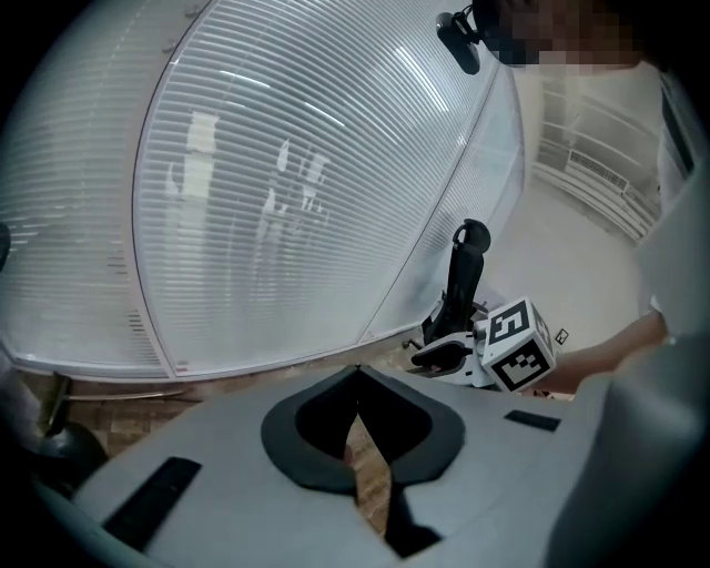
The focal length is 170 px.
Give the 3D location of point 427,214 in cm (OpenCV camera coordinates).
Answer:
(36.7, -35.4, 78.9)

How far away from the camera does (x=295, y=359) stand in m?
0.850

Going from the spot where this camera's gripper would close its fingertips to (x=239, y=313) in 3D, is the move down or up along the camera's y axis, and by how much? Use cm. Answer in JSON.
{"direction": "down", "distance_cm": 5.3}

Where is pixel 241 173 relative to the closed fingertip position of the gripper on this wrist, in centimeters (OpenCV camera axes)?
(-28.3, -31.7, 20.2)

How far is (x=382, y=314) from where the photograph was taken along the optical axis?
1.124m

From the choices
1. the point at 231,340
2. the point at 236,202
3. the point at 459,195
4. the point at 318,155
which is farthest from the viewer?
the point at 459,195

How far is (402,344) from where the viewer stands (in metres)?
1.438

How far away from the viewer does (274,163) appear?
34.2 centimetres

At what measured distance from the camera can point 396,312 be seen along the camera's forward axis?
4.086 feet

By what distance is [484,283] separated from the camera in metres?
2.242

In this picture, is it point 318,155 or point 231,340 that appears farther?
point 231,340

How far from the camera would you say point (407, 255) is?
2.939 feet

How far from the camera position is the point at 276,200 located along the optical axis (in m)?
0.401

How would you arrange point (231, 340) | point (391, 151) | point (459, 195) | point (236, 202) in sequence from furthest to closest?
point (459, 195) → point (231, 340) → point (391, 151) → point (236, 202)

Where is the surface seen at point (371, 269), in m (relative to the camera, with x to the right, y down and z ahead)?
(0.070, -0.068, 0.783)

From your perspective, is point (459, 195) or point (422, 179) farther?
point (459, 195)

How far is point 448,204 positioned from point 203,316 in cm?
125.0

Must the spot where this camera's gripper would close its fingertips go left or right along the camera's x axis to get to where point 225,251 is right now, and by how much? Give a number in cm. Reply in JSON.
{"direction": "left", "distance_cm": 36.9}

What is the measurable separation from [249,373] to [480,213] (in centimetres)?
197.4

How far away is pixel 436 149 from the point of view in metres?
0.567

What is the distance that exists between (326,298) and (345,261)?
193 mm

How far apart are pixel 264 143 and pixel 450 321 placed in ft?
3.758

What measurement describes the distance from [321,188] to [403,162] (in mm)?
339

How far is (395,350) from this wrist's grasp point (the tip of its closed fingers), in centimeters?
137.8

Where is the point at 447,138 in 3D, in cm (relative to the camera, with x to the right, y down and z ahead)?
(41.1, -65.6, 55.7)

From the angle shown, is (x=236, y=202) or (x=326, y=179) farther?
(x=326, y=179)

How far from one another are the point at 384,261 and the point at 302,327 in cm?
50.6
